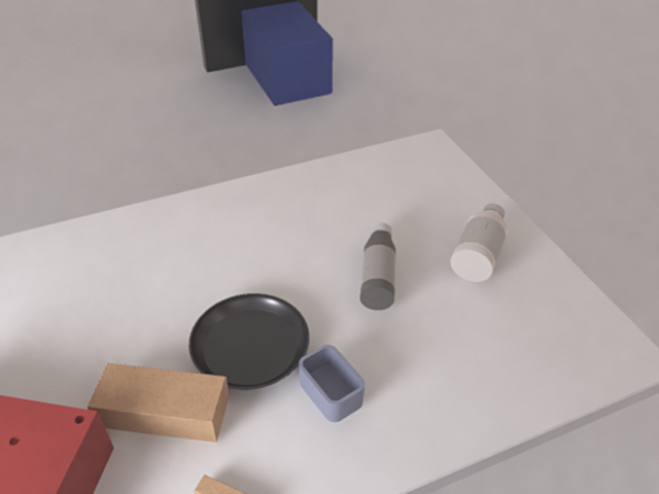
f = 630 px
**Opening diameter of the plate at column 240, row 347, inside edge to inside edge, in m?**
0.13

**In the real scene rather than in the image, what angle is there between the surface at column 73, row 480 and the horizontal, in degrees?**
90

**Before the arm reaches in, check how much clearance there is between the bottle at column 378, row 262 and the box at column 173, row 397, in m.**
0.20

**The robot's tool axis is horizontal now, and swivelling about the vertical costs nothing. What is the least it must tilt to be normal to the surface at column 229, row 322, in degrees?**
89

